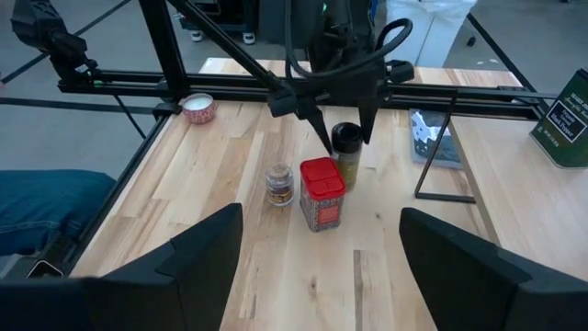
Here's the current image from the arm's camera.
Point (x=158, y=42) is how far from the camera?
56.3 cm.
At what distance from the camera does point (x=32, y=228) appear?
41.6 cm.
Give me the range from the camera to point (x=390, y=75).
35.8 cm.
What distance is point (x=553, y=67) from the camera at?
217.5 cm.
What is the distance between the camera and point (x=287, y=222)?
43.2 cm.
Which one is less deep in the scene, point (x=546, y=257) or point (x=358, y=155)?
Point (x=546, y=257).
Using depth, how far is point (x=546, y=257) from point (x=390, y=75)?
23.5 cm.
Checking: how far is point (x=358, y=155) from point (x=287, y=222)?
14.0 cm.
